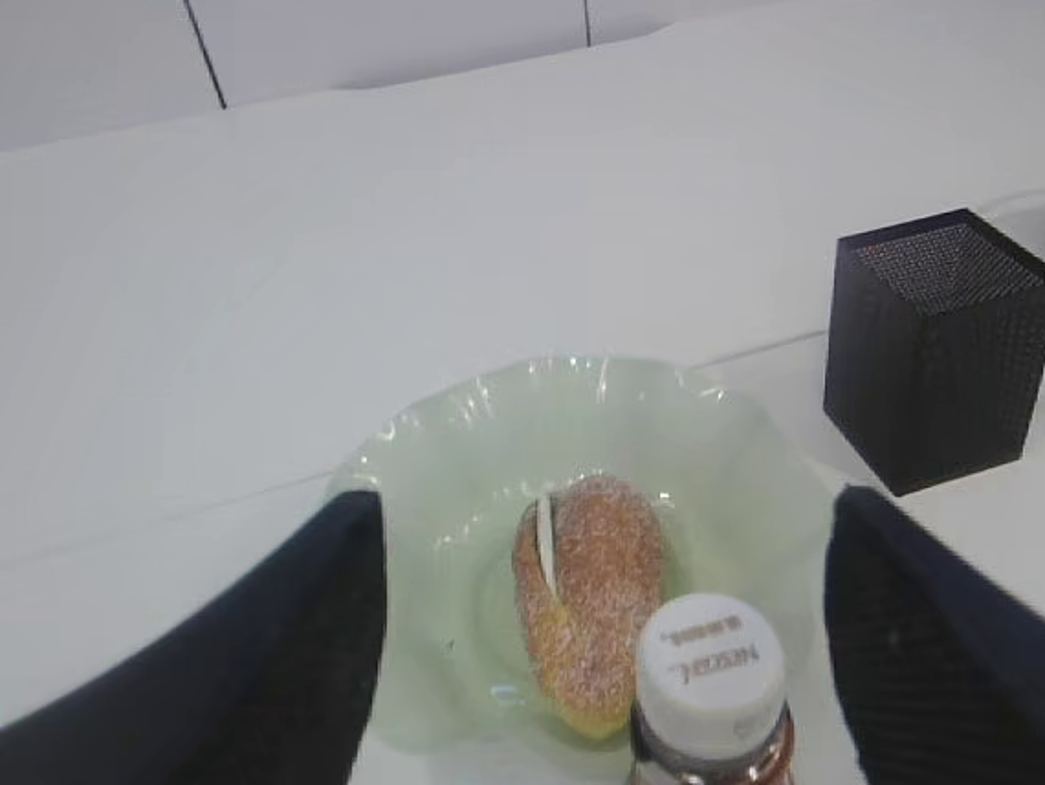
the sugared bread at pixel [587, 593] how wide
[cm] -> 5.3cm.
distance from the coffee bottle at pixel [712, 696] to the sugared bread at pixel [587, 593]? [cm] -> 15.5cm.
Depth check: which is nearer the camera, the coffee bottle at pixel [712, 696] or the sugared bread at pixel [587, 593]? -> The coffee bottle.
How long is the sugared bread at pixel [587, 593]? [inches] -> 3.8in.
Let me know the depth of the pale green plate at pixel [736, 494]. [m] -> 0.412m.
